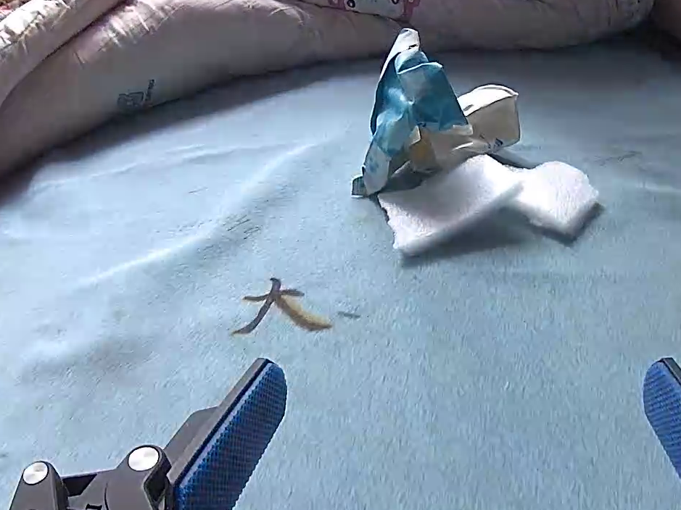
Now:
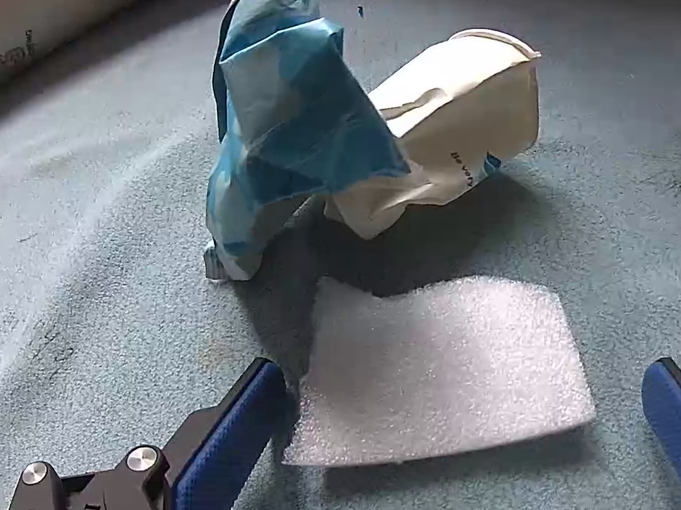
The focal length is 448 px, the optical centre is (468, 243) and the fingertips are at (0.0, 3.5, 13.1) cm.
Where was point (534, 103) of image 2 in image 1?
[517, 122]
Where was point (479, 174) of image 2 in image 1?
[493, 146]
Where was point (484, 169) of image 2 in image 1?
[495, 144]
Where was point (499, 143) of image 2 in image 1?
[500, 136]
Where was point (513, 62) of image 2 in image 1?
[505, 96]
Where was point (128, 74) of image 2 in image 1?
[248, 118]
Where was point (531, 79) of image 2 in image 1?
[515, 107]
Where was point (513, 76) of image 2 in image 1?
[505, 104]
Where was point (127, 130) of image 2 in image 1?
[267, 141]
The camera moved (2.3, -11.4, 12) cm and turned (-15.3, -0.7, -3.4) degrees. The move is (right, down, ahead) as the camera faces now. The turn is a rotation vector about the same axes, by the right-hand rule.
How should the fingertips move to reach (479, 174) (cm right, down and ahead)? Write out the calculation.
Same point in image 1: (493, 146)
Lens distortion: small
Without the rotation = (493, 146) rotated by (15.3, 0.7, 3.4) degrees = (511, 12)
Shift in y = 12 - 174 = -162 px
Pixels from centre = 12 - 243 = -231 px
Depth = (focal length * move down - pixels from centre * move ahead) / shift = (448 * (-11.4) - (-231) * 12) / (-162) = (-5107.2 - (-2772)) / (-162) = -2335.2 / (-162) = 14.4 cm
Right of the camera = (x - centre x) * depth / focal length = (479 - 468) * 14.4 / 448 = 0.4 cm
Down from the camera = (y - centre y) * depth / focal length = (174 - 243) * 14.4 / 448 = -2.2 cm
From the fingertips = (right, down, depth) - fingertips = (0.4, -2.2, 14.4) - (0.0, 3.5, 13.1) = (0.4, -5.7, 1.3) cm
Between the fingers? no
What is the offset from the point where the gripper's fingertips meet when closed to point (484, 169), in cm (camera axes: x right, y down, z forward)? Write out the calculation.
Same point in image 1: (495, 144)
Lens distortion: small
Without the rotation = (495, 144) rotated by (15.3, 0.7, 3.4) degrees = (514, 9)
Shift in y = 9 - 169 = -160 px
Pixels from centre = 9 - 243 = -234 px
Depth = (focal length * move down - pixels from centre * move ahead) / shift = (448 * (-11.4) - (-234) * 12) / (-160) = (-5107.2 - (-2808)) / (-160) = -2299.2 / (-160) = 14.4 cm
Right of the camera = (x - centre x) * depth / focal length = (484 - 468) * 14.4 / 448 = 0.5 cm
Down from the camera = (y - centre y) * depth / focal length = (169 - 243) * 14.4 / 448 = -2.4 cm
From the fingertips = (right, down, depth) - fingertips = (0.5, -2.4, 14.4) - (0.0, 3.5, 13.1) = (0.5, -5.9, 1.3) cm
Between the fingers? no
